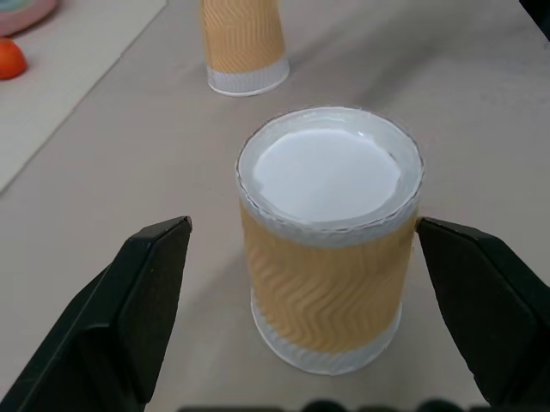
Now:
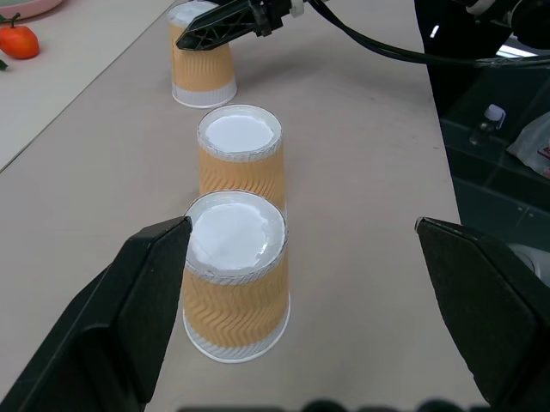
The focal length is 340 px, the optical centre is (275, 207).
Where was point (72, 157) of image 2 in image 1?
[66, 189]
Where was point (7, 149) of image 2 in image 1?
out of view
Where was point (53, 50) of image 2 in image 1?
[44, 63]
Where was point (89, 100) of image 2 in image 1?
[85, 114]
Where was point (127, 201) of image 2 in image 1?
hidden
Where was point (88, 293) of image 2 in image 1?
on the gripper
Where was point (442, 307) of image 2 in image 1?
on the gripper
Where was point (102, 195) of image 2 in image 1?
[106, 237]
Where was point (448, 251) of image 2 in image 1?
on the gripper
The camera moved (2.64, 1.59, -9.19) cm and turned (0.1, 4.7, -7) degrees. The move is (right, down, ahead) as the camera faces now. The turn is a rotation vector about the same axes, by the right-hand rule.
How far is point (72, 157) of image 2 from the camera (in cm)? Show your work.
In image 1: (66, 189)
Lens distortion: small
With the camera's turn undone = (66, 189) rotated by (-0.1, -4.7, 7) degrees = (30, 160)
Shift in x = 30 - 72 = -42 px
Pixels from centre = 30 - 275 = -245 px
Depth = (focal length * move right - pixels from centre * move ahead) / shift = (340 * 2.64 - (-245) * (-9.19)) / (-42) = (897.6 - 2251.55) / (-42) = -1353.95 / (-42) = 32.2 cm
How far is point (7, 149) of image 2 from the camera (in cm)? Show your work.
In image 1: out of view, so can't triangulate
Depth: about 32.9 cm
